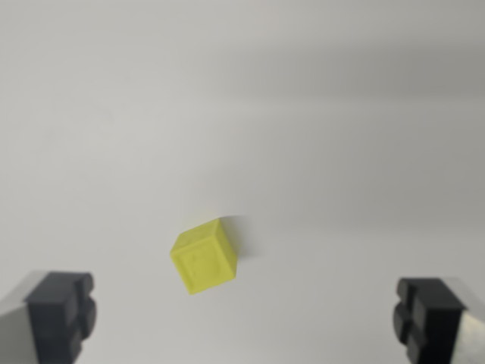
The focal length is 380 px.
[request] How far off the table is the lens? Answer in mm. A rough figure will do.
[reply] 430 millimetres
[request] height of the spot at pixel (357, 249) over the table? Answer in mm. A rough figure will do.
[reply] 0 millimetres
